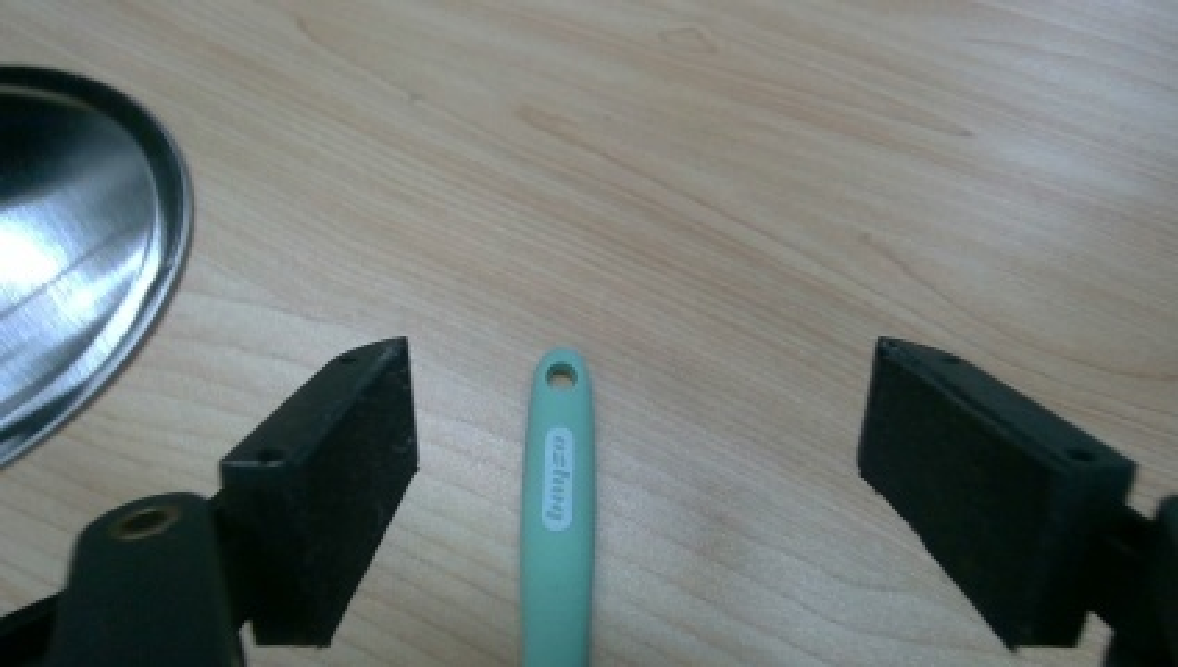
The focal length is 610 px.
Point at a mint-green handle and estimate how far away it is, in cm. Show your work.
Pixel: (557, 509)
Edge pixels: (523, 508), (593, 508)
Apparent size = 593 − 523 = 70 px
Physical size ≈ 1.6 cm
Distance from the camera = focal length × physical size ÷ apparent size = 610 × 1.6 ÷ 70 = 13.9 cm
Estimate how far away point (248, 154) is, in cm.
19.1
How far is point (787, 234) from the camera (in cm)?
18.5
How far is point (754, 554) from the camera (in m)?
0.147
